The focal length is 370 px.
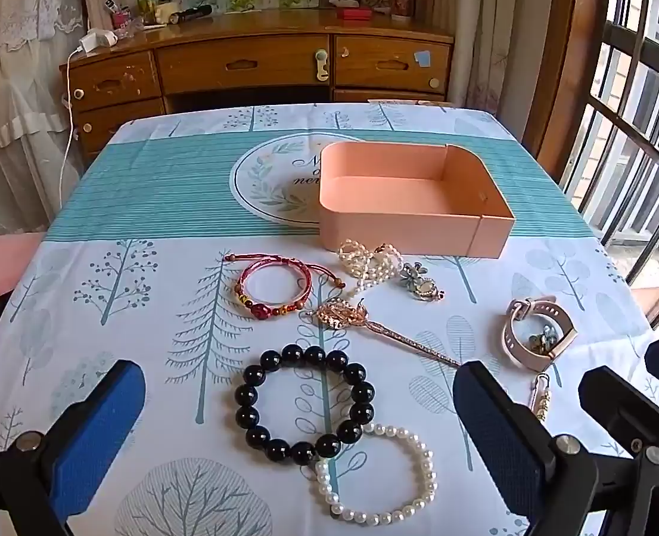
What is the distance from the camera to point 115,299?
28.4 cm

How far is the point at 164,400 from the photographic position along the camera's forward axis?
8.90 inches

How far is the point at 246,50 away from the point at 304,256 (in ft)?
2.62

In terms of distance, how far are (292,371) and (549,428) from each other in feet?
0.65

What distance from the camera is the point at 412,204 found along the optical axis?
1.251 feet

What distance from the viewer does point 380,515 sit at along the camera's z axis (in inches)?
7.14

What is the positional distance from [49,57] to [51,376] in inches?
47.81

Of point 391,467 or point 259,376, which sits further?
point 259,376

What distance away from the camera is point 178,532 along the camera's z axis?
6.47 inches

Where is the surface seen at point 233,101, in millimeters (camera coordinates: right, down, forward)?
(-275, -494, 976)

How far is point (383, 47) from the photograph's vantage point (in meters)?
0.85

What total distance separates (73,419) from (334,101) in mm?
1044

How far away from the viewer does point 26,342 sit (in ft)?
0.79

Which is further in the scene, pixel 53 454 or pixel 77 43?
pixel 77 43

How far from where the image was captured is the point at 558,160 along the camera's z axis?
0.80m

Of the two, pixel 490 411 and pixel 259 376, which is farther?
pixel 259 376

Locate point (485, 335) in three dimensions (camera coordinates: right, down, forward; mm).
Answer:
(126, 54, 272)

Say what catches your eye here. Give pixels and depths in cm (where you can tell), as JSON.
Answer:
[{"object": "pearl strand", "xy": [369, 261]}, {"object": "gold hairpin", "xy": [381, 328], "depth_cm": 26.9}, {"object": "empty peach tray", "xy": [410, 208]}, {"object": "black bead bracelet", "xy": [305, 403]}, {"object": "white pearl bracelet", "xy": [378, 477]}, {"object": "wooden desk", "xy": [261, 59], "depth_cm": 87.0}]
